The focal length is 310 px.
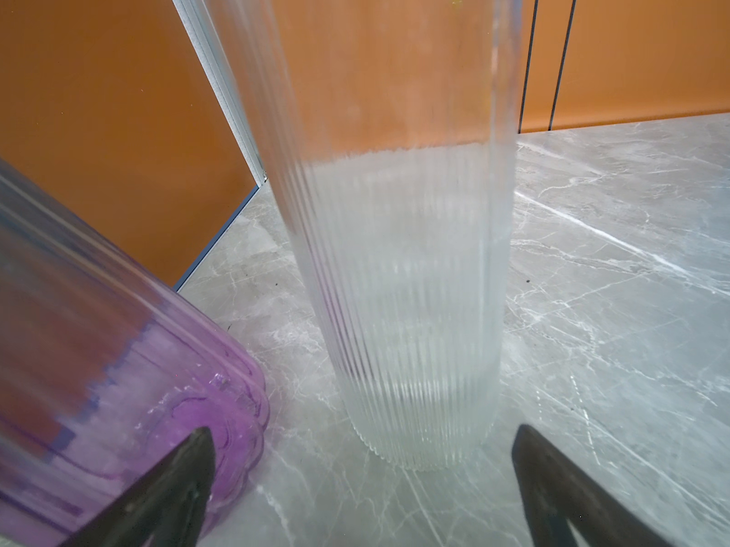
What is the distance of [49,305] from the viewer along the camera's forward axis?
0.310 ft

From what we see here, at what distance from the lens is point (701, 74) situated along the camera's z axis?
0.327 meters

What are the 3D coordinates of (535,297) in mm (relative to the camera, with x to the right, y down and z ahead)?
(115, 15, 207)

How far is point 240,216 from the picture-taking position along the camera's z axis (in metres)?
0.367

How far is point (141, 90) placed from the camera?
12.55 inches

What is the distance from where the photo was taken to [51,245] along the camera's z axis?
0.096m

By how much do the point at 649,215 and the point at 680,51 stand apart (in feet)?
0.737

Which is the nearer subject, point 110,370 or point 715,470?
point 110,370

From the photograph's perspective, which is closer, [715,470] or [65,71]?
[715,470]

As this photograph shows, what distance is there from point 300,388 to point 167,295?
9.6cm

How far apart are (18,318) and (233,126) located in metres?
0.425

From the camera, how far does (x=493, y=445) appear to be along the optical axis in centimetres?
15.5

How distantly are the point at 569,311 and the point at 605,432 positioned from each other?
0.069m

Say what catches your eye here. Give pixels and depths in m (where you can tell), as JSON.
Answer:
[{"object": "upright clear ribbed vase", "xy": [402, 284]}, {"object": "purple vase", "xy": [94, 388], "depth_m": 0.108}]

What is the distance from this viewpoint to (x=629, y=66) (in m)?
0.335

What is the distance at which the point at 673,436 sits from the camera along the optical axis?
0.143 meters

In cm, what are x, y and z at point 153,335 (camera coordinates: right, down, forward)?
(-8.8, 2.4, 12.7)

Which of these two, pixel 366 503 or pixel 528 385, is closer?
pixel 366 503
